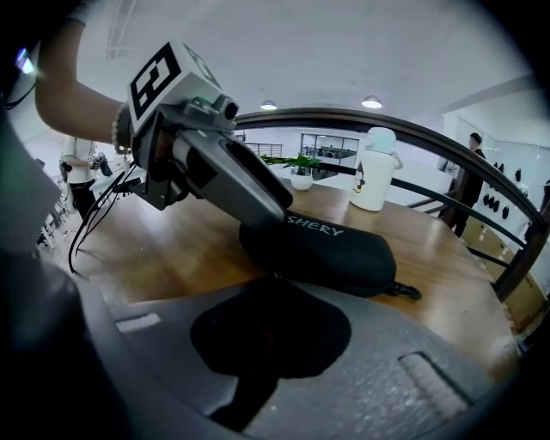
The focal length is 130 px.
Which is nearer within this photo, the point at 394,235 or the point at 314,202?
the point at 394,235

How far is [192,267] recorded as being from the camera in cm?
12.4

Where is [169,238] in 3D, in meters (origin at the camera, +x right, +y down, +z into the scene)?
(-0.159, 0.034, 0.163)

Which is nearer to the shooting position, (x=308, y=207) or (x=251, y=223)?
(x=251, y=223)

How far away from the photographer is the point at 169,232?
17.4 centimetres

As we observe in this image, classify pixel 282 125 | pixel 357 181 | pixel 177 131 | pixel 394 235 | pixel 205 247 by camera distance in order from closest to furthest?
pixel 177 131 < pixel 205 247 < pixel 394 235 < pixel 357 181 < pixel 282 125

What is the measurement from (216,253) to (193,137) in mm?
125

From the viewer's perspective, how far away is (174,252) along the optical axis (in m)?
0.141

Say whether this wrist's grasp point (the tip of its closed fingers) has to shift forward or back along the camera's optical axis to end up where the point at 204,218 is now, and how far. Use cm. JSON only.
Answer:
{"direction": "forward", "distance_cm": 10.8}

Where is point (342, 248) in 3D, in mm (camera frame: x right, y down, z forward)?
(50, 24, 89)

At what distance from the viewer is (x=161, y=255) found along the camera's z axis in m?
0.132

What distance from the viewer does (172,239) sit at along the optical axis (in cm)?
16.1

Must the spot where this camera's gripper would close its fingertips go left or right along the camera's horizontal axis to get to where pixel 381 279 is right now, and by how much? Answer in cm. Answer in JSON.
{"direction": "right", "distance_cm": 8.8}

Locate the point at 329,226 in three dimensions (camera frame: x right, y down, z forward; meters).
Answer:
(0.046, 0.009, 0.105)

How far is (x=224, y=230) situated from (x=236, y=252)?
0.052 metres

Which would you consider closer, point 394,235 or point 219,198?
point 219,198

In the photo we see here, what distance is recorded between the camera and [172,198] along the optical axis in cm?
11.6

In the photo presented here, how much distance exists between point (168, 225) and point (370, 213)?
0.411 meters

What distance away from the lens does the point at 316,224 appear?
0.349 ft

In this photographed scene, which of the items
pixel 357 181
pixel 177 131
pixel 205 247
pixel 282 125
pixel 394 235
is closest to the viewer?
pixel 177 131

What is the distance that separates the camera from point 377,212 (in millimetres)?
261

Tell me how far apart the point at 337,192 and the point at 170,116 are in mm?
404

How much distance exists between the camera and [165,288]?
9.7 centimetres

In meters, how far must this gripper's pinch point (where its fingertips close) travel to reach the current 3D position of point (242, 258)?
0.048

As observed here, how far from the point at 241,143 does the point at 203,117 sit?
0.183 feet

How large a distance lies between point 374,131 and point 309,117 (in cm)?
32.3

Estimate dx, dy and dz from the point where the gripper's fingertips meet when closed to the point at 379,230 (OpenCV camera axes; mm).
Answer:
(194, -26, 90)
